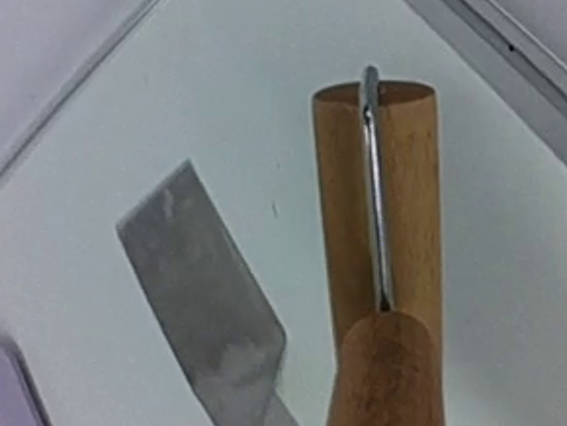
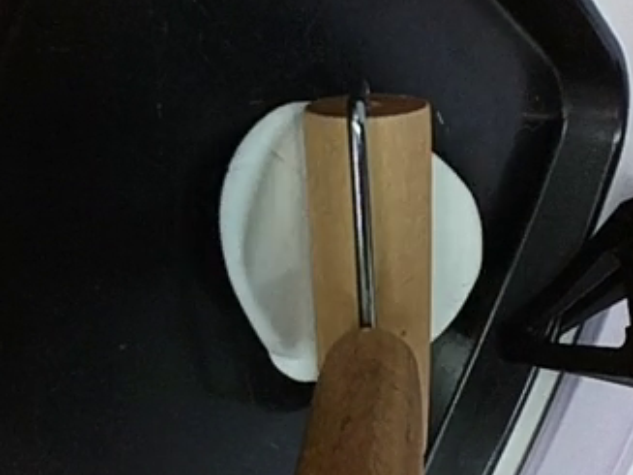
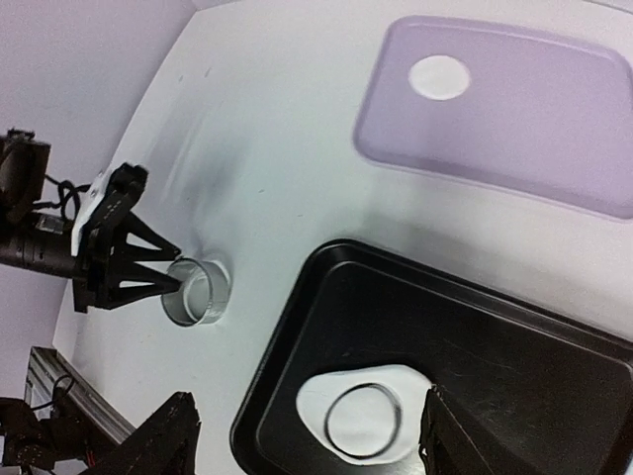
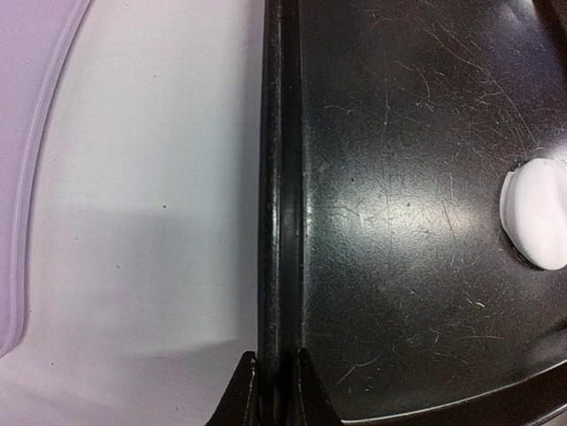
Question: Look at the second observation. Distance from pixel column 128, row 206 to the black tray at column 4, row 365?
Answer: They're about 4.4 centimeters apart.

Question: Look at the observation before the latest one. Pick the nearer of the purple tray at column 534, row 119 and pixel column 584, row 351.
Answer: The nearer one is pixel column 584, row 351.

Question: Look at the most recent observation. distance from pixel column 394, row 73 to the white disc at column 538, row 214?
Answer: Close to 9.5 centimeters.

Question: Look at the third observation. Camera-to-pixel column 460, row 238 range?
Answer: Its depth is about 27.6 centimeters.

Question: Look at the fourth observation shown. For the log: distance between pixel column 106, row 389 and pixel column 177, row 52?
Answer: Around 15.1 centimeters, point to point.

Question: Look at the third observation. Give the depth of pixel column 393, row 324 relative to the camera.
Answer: About 27.9 centimeters.

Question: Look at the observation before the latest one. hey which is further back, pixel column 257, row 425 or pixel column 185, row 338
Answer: It would be pixel column 185, row 338.

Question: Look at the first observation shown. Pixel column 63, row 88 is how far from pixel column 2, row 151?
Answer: About 7.7 centimeters.

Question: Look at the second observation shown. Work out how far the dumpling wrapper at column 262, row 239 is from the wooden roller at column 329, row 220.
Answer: ~2.4 centimeters

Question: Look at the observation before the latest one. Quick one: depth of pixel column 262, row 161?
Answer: That's 38.0 centimeters.

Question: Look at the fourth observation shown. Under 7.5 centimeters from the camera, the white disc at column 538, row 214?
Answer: No.

